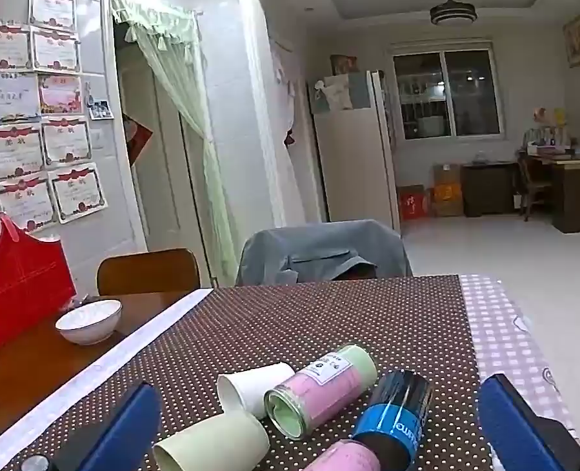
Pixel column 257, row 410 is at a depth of 1.4 feet.
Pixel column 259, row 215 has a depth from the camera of 8.8 feet.
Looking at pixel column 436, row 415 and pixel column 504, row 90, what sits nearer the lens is pixel column 436, row 415.
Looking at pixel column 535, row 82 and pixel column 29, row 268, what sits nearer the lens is pixel column 29, row 268.
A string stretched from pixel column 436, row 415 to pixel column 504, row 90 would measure 16.9 feet.
